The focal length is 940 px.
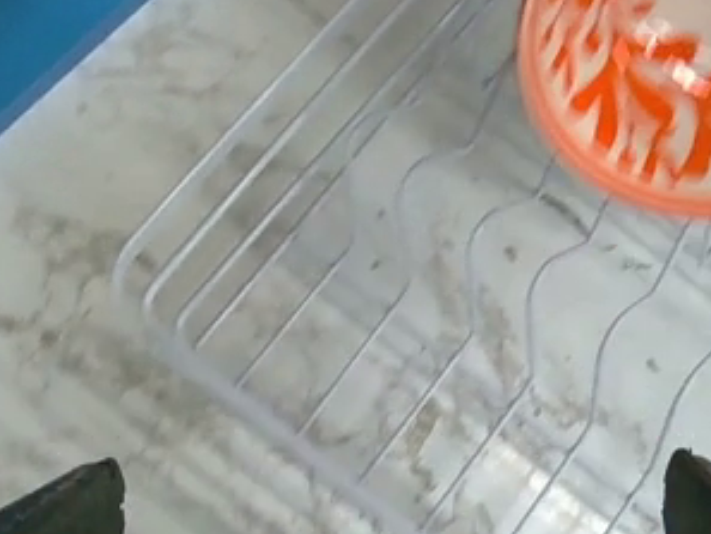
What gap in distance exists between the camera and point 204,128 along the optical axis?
412 millimetres

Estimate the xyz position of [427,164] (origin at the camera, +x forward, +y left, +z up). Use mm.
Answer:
(418, -32, 44)

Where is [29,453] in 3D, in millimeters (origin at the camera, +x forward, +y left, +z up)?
(362, 125, -72)

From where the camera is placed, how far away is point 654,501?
381mm

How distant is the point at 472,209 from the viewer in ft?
1.357

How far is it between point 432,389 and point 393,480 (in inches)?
1.60

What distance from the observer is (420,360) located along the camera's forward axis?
1.280 feet

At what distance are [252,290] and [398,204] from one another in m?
0.074

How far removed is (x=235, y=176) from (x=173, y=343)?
0.253ft

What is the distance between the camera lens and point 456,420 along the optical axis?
15.10 inches

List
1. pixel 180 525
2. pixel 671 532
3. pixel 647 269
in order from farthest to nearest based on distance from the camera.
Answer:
pixel 647 269
pixel 180 525
pixel 671 532

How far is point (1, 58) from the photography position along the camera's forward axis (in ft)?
1.312

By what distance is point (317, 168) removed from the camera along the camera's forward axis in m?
0.411

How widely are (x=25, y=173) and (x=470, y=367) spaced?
200 millimetres

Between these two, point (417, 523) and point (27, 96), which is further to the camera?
point (27, 96)

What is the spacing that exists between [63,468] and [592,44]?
248mm

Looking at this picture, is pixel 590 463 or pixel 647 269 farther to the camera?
pixel 647 269

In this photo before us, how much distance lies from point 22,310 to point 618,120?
0.245 metres

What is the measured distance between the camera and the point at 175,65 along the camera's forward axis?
419mm

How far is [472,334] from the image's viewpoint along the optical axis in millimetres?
396

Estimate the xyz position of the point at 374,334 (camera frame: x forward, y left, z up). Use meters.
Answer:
(0.391, -0.008, -0.028)

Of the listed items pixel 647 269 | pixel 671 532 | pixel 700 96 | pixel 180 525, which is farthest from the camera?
pixel 647 269

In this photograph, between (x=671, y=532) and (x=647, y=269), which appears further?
(x=647, y=269)
